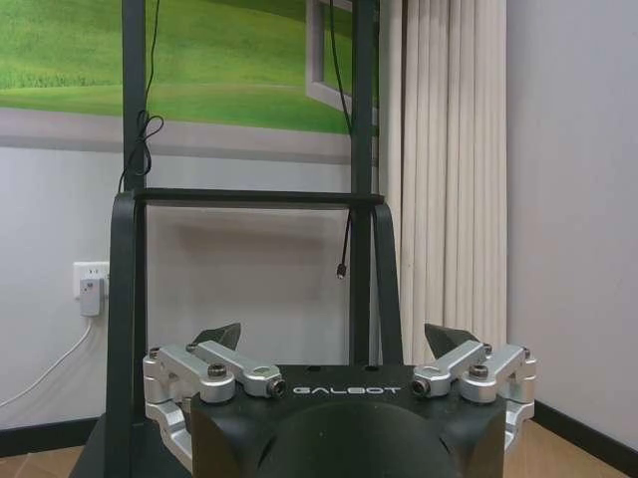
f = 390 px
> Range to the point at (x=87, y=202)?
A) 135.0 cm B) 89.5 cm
B
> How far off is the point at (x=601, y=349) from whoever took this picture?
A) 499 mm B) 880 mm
B
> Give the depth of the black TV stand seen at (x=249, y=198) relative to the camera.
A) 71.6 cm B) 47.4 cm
A
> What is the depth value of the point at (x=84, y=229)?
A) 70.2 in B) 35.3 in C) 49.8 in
B
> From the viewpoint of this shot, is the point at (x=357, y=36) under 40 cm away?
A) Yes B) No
B
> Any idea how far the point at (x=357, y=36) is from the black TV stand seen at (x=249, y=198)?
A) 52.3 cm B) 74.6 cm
A
